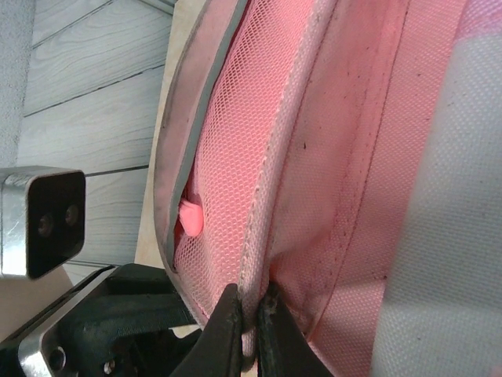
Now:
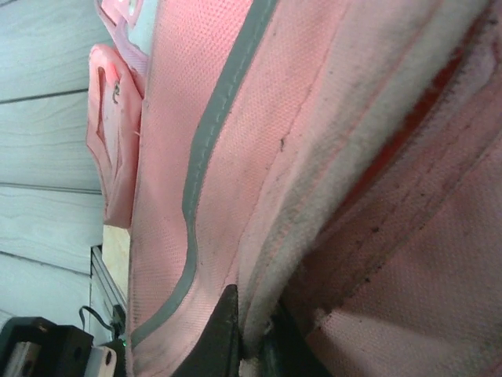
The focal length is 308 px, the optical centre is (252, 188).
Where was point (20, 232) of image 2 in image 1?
hidden
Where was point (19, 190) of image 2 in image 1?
hidden
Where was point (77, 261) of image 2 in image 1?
hidden
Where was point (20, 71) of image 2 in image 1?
[71, 154]
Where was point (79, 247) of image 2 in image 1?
hidden
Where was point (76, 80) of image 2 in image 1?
[118, 161]
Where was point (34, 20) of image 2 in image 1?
[90, 112]
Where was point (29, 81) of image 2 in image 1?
[77, 162]
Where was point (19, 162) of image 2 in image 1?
hidden
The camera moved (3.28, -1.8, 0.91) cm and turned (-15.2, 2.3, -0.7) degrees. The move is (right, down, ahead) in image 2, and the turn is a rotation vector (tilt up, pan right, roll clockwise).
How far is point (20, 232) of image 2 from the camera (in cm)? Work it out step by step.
Match in image 1: hidden, so can't triangulate
Depth: about 61.3 cm
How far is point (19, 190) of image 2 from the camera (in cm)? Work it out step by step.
Match in image 1: hidden, so can't triangulate
Depth: about 59.1 cm
